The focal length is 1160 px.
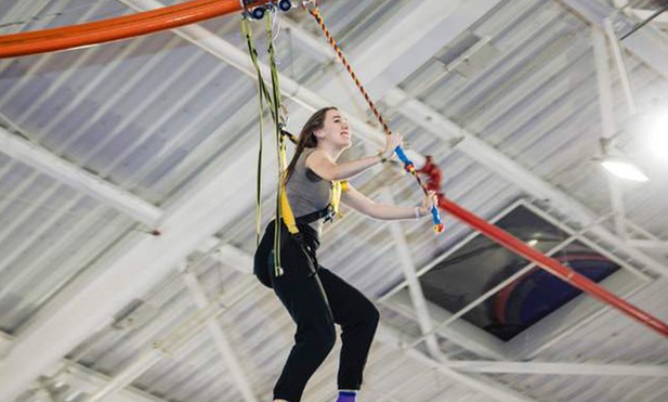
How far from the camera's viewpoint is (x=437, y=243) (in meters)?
10.5

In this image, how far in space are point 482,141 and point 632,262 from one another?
224cm

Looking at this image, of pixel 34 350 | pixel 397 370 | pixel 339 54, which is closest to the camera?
pixel 339 54

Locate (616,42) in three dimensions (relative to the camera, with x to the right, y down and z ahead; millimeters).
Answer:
(2047, -1145, 8402)

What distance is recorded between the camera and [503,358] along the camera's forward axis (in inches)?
453

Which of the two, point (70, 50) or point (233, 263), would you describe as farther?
point (233, 263)

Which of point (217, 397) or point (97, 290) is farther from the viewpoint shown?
point (217, 397)

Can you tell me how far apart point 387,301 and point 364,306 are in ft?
15.5

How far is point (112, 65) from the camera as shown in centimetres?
849

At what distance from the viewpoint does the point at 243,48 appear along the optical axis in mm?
8629

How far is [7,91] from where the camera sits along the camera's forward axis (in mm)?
8539

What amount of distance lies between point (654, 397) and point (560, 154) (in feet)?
12.5

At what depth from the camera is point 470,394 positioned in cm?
1180

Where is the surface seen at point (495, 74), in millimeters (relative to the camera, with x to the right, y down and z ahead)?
(1282, -1006, 9212)

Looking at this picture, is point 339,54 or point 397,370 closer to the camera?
point 339,54

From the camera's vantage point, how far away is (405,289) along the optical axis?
10925 mm

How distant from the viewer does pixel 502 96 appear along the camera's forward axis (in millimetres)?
9382

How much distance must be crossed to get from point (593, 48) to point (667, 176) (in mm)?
1824

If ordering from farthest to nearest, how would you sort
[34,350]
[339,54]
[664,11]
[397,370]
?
[397,370] > [34,350] > [664,11] > [339,54]

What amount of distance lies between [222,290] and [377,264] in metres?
1.43

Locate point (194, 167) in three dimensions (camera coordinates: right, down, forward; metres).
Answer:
(-1.12, -0.27, 9.28)

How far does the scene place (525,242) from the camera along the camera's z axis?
422 inches

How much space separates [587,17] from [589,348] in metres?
4.42
